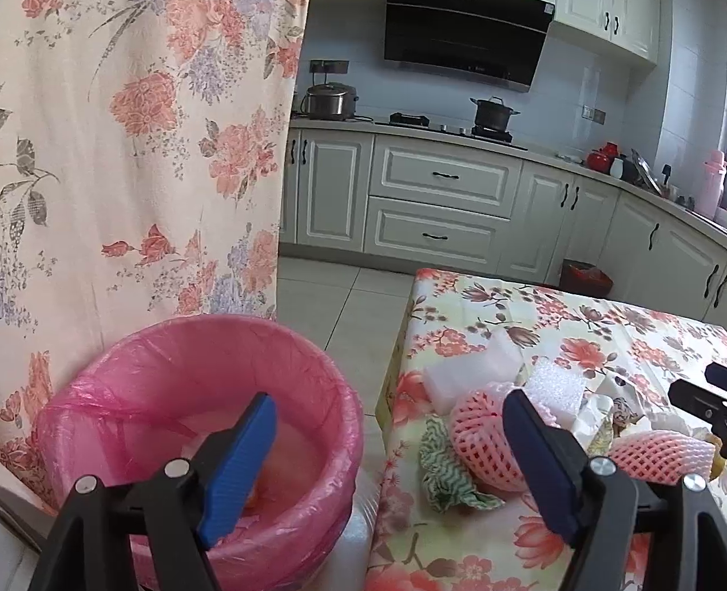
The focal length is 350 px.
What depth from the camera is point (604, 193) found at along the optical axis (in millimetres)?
1488

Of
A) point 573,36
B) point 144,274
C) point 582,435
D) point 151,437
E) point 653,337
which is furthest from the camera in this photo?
point 573,36

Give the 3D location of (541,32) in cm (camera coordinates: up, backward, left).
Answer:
(146.5, -135.1, -93.9)

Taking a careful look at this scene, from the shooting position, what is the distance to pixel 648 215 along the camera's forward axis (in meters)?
1.202

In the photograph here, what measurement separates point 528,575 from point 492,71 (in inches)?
88.28

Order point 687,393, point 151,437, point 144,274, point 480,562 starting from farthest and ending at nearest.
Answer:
1. point 144,274
2. point 151,437
3. point 480,562
4. point 687,393

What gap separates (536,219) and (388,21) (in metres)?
1.387

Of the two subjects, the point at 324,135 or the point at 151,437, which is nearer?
the point at 151,437

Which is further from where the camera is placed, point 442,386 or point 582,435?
point 442,386

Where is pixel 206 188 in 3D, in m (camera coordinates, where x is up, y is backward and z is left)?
(0.144, -0.431, 0.214)

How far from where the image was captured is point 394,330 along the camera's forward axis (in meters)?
1.499

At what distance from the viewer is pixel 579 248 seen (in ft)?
5.436

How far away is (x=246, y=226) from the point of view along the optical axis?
22.48 inches

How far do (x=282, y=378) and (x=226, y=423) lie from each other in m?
0.106

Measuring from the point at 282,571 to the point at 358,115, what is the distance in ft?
7.446

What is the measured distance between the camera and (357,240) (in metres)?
1.890

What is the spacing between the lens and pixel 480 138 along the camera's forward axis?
1.634m

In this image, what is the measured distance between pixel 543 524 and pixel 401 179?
165.9 centimetres

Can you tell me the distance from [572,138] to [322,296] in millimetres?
1854

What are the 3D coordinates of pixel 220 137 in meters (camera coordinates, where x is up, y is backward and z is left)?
(0.222, -0.433, 0.204)

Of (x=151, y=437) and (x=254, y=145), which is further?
(x=254, y=145)

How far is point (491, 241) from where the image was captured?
68.80 inches

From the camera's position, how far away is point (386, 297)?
5.637ft
